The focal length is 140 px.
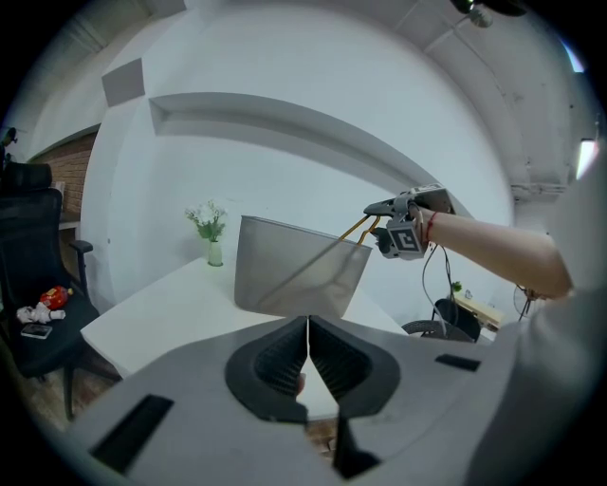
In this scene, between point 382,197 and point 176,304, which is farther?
point 382,197

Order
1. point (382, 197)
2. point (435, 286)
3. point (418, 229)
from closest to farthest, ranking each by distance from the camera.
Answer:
point (418, 229), point (382, 197), point (435, 286)

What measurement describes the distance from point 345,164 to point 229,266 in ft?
2.48

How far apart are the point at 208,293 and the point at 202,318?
0.356 ft

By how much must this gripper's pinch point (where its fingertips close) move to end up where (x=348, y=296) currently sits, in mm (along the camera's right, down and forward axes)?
(120, 102, 283)

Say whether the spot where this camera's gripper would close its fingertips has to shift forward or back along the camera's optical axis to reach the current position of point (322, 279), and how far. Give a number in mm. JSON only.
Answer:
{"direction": "forward", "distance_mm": 247}

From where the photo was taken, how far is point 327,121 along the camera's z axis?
510 millimetres

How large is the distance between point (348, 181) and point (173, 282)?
84.6cm

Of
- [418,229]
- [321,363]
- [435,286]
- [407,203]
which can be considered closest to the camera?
[321,363]

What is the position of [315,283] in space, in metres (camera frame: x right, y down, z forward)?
(0.027, 0.102, 0.356)

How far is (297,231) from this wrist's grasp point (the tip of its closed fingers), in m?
0.22

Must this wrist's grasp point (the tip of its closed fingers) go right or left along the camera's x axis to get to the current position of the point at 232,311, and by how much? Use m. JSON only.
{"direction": "left", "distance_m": 0.193}

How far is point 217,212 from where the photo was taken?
48.5cm

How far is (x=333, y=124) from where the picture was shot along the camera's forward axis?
52.7 centimetres

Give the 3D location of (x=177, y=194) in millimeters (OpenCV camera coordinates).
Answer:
(-638, -248, 561)

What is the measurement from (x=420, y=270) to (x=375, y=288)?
1.461 ft

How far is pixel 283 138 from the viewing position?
0.60m

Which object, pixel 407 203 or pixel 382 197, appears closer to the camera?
pixel 407 203

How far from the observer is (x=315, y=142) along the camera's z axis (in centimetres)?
62.6

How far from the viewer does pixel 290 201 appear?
0.67 m

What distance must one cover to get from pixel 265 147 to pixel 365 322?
0.83 m

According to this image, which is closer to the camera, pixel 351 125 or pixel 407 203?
pixel 407 203

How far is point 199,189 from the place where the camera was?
22.81 inches

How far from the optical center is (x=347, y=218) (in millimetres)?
732

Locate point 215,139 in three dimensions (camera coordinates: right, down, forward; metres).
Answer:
(-0.433, -0.510, 0.541)

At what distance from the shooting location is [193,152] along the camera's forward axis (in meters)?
0.53

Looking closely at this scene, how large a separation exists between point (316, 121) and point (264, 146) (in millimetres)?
268
